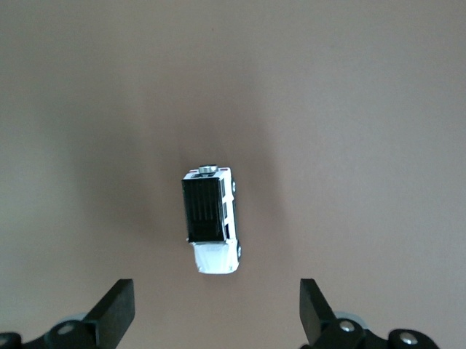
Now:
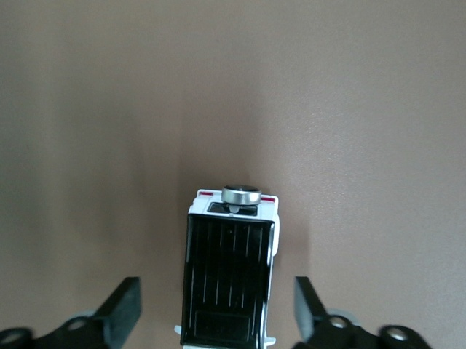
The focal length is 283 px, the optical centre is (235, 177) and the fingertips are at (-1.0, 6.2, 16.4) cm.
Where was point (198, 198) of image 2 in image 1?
[189, 173]
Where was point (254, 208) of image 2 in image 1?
[214, 173]
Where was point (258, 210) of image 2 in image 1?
[215, 174]
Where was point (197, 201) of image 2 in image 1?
[188, 174]
